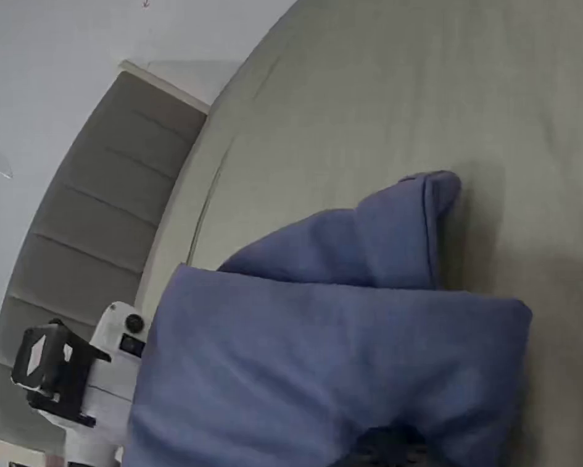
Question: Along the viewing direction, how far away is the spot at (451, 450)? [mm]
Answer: 75mm.

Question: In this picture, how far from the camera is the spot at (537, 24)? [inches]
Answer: 4.6in.

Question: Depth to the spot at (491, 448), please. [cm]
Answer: 7.3cm.

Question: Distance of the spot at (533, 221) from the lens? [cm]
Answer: 9.1cm.

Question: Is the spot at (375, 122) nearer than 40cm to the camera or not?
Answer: Yep.

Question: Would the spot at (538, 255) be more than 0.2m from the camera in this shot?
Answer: Nope.

